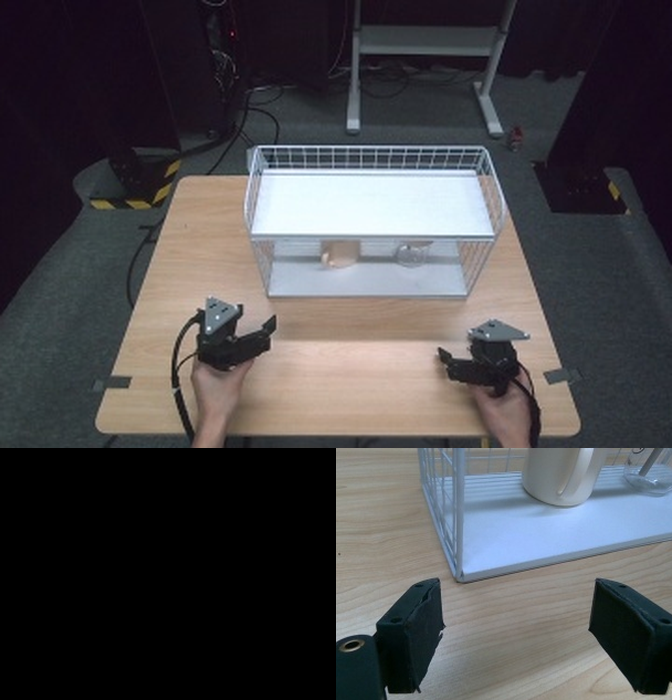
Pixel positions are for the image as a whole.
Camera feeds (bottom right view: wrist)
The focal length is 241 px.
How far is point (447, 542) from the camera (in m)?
0.219
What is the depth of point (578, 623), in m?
0.195
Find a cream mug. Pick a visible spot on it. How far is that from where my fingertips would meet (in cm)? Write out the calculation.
Where the fingertips would meet: at (513, 596), depth ≈ 11.4 cm
Cream mug: at (559, 475), depth ≈ 23.6 cm
Forward = object depth - fingertip depth = 23.6 - 11.4 = 12.2 cm
Right of the fingertips ≈ 5.6 cm
Down from the fingertips ≈ -11.2 cm
Straight-line distance = √(forward² + right² + down²) = √(12.2² + 5.6² + (-11.2)²) = 17.5 cm
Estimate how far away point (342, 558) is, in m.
0.207
